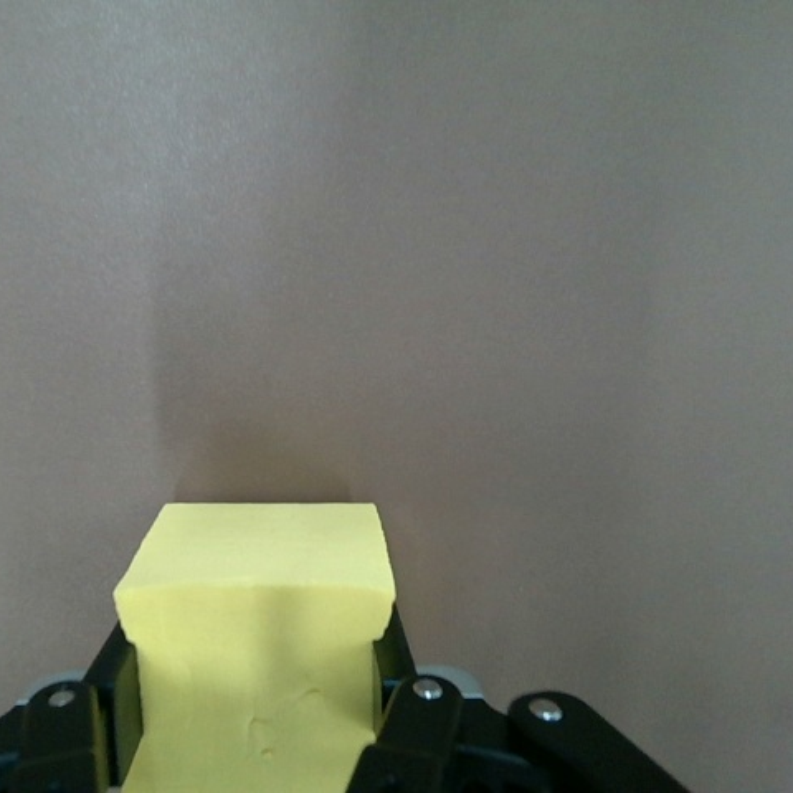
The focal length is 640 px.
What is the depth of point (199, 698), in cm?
13.6
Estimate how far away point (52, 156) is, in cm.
18.1
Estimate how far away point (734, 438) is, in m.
0.19
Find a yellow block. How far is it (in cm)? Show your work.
Pixel: (253, 607)
Edges: (137, 648), (370, 648)
Size in the image = 370 - 137 = 233 px
Actual size ≈ 4.9 cm
Distance from the camera = focal length · actual size / size in the image = 640 · 4.9 / 233 = 13.5 cm
